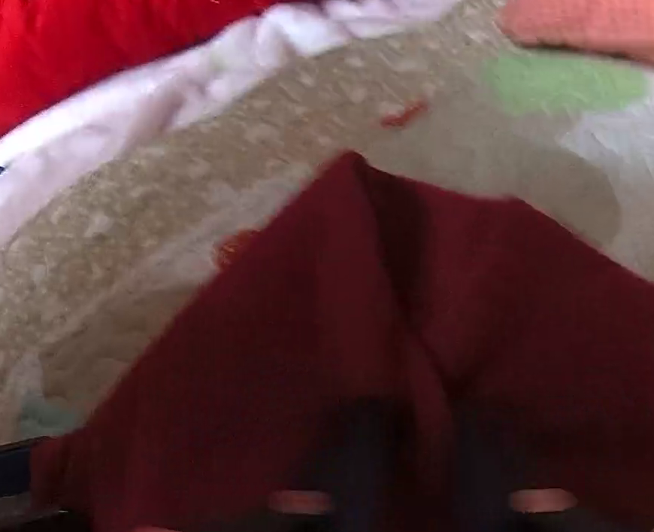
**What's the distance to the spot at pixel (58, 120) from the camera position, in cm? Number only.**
30.0

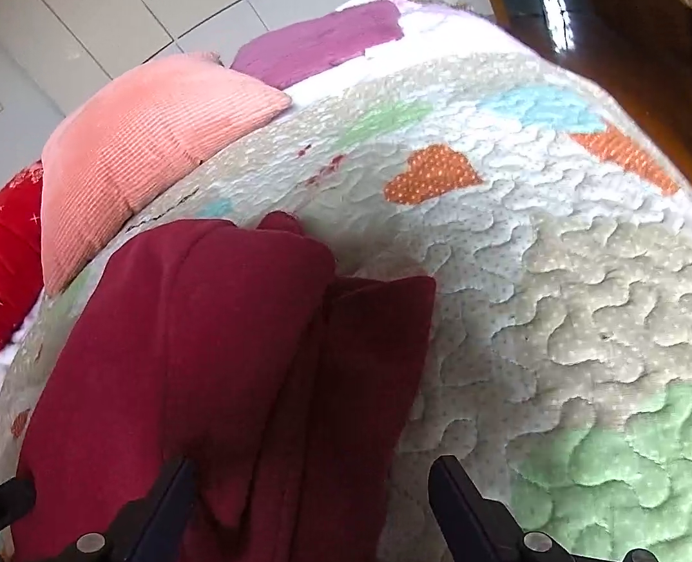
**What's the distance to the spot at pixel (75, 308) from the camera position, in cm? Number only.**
37.9

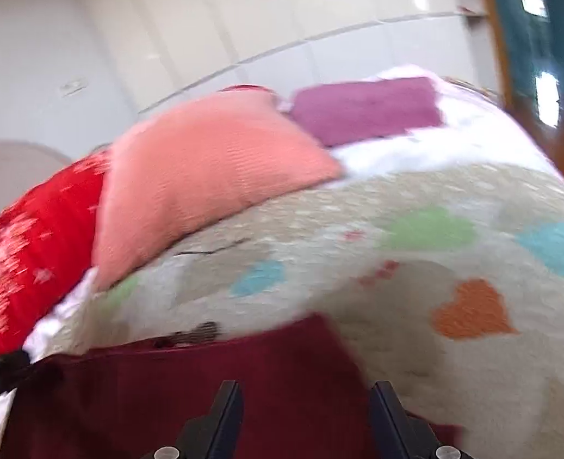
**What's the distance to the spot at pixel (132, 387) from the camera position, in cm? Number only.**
24.4

